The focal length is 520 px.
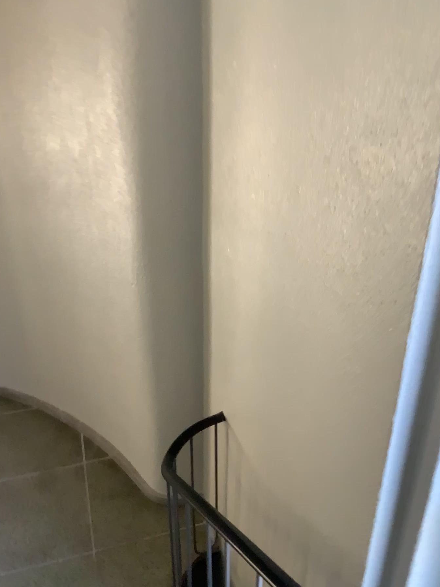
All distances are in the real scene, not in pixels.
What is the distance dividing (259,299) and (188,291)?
0.78m

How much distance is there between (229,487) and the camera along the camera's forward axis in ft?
8.24

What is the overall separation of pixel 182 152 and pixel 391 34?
1.39 metres

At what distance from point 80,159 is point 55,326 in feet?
4.15

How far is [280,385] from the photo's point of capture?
1718mm

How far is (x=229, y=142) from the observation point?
6.28 ft

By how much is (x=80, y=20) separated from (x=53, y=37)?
10.2 inches

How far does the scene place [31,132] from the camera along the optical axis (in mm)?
2876

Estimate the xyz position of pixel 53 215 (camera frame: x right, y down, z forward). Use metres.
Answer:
(-0.97, -0.45, 3.02)

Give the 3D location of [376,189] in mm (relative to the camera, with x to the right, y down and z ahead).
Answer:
(317, -212, 1061)

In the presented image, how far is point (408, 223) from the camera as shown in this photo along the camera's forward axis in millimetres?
975

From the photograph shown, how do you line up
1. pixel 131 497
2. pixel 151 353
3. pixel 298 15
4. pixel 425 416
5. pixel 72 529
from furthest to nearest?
pixel 131 497 > pixel 72 529 > pixel 151 353 > pixel 298 15 > pixel 425 416

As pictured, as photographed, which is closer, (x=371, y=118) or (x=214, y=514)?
(x=371, y=118)

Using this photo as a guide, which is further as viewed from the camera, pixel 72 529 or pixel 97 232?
pixel 72 529

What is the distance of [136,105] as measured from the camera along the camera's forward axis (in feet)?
7.10

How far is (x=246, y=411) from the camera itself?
6.91 feet

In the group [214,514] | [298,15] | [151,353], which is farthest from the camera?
[151,353]

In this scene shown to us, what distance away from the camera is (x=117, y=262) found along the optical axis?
2683 mm

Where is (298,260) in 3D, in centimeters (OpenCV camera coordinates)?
(22, -9, 148)

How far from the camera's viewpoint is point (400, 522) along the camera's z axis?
128 centimetres

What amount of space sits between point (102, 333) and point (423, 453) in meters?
2.23

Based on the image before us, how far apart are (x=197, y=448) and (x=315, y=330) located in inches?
60.5

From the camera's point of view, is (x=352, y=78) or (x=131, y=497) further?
(x=131, y=497)
